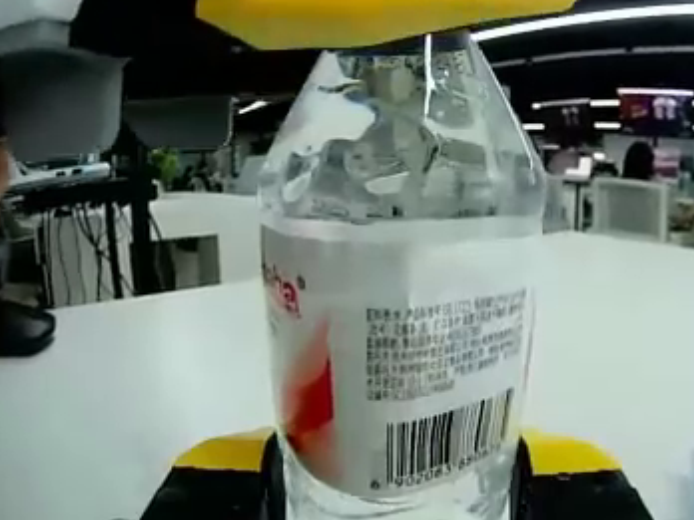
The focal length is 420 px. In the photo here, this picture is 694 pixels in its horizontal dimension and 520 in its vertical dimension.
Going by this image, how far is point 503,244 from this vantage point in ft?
0.218

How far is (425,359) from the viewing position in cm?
6.6

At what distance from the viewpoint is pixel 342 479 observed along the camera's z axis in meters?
0.073

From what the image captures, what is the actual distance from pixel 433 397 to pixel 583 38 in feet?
15.631

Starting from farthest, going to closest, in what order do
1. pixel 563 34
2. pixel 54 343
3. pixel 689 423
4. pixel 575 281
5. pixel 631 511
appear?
pixel 563 34 → pixel 575 281 → pixel 54 343 → pixel 689 423 → pixel 631 511

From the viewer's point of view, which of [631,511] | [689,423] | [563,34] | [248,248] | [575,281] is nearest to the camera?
[631,511]

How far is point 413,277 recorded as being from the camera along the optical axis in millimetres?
64

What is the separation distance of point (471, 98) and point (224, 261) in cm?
196.0

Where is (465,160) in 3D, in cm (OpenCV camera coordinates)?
(1.9, -1.6, 6.5)

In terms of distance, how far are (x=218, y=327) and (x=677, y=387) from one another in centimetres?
35.4

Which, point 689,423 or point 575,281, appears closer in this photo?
point 689,423

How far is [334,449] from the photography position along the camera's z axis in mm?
73

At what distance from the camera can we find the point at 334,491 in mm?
75

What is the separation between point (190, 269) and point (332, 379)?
2250mm

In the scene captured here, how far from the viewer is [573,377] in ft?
0.797

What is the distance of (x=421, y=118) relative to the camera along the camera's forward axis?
0.066m

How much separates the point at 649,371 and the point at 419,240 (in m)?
0.274

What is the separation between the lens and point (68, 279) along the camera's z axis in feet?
4.630

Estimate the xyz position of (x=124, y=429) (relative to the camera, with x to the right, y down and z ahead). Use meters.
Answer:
(-0.122, 0.091, 0.194)

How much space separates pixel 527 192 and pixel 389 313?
0.032m

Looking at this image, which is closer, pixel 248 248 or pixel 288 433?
pixel 288 433

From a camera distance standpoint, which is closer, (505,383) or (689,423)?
(505,383)

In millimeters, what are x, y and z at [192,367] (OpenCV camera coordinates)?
(-107, 74, 271)
